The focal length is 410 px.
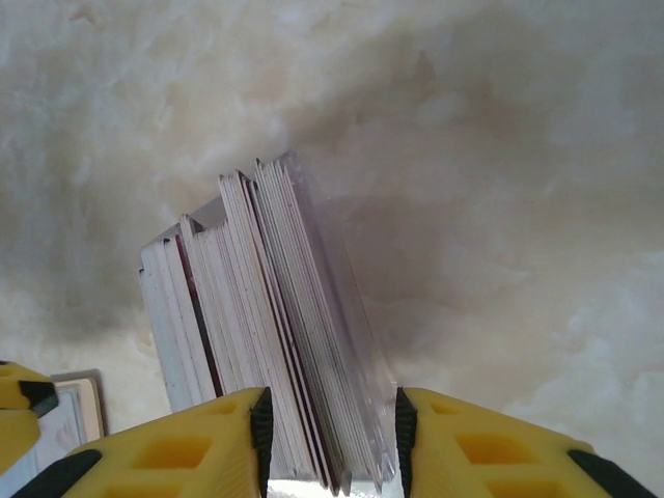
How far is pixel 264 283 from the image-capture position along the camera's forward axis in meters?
0.121

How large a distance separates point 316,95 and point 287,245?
4.32 inches

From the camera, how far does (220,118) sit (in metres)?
0.221

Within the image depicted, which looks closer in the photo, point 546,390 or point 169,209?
point 546,390

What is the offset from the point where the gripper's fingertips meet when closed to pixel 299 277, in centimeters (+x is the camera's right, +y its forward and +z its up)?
(-1.0, 1.9, 2.9)

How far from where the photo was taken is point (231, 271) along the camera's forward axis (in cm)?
13.4

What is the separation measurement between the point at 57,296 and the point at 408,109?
0.270 m

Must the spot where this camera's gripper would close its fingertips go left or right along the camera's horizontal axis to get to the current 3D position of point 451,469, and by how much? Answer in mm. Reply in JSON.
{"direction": "right", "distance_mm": 17}

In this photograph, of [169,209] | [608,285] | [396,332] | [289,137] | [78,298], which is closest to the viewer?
[608,285]

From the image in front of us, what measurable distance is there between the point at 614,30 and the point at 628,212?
0.212 feet

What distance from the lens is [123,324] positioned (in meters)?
0.257

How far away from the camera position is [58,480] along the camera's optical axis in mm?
57

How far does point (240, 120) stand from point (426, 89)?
98 mm

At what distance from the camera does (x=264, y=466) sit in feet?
0.297

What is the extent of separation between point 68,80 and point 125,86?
5.9cm

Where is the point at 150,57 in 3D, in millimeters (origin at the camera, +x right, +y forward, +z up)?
(-109, 244, 118)

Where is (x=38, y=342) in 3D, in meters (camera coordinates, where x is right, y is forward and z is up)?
(-0.217, 0.298, -0.066)

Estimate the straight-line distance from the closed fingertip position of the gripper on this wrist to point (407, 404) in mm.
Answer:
18

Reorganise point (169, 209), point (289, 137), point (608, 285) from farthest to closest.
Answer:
point (169, 209) → point (289, 137) → point (608, 285)

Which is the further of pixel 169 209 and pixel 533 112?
pixel 169 209

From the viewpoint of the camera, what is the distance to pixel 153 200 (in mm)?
244

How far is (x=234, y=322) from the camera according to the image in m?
0.133

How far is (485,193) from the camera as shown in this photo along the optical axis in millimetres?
163

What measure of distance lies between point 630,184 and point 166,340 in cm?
18.1

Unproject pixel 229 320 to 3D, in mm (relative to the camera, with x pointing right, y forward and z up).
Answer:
(-34, 134, -22)

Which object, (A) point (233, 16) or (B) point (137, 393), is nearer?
(A) point (233, 16)

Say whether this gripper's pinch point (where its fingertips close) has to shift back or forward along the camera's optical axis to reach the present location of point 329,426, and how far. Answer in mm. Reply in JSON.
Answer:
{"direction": "forward", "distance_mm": 28}
